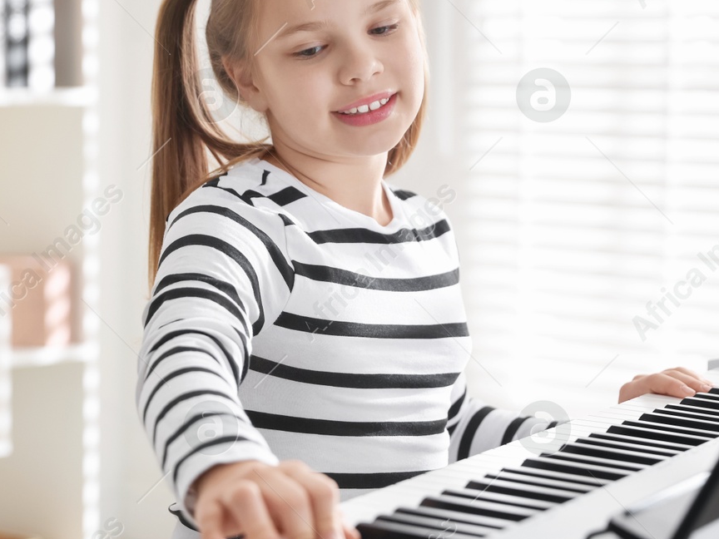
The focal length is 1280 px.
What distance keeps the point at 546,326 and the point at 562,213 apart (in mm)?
248

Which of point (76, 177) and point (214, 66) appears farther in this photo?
point (76, 177)

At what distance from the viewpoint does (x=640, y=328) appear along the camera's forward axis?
8.65ft

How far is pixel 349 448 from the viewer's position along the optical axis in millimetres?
1154

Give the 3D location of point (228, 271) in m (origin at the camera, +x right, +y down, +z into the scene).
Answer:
(-0.10, 0.00, 1.01)

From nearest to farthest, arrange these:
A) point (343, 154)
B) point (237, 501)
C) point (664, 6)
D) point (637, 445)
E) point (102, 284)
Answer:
point (237, 501)
point (637, 445)
point (343, 154)
point (664, 6)
point (102, 284)

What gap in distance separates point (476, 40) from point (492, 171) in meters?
0.29

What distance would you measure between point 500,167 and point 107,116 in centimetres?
97

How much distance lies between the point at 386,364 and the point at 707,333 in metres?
1.52

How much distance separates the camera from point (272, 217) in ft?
3.72

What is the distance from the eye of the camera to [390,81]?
1200 millimetres

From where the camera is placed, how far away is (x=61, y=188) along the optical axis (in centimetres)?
273

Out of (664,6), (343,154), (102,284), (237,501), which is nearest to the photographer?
(237,501)

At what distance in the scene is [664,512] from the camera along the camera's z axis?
77 cm

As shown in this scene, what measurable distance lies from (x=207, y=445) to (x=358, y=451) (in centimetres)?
41

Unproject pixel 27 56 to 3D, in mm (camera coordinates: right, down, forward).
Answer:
(-685, -440, 2646)

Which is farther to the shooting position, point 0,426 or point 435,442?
point 0,426

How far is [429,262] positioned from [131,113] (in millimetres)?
1939

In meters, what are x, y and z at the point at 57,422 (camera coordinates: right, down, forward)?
(-0.66, 0.34, 2.81)

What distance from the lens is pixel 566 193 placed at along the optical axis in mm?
2731

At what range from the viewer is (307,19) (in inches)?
46.1

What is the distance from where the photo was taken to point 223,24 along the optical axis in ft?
4.23

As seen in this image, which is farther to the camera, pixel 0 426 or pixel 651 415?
pixel 0 426
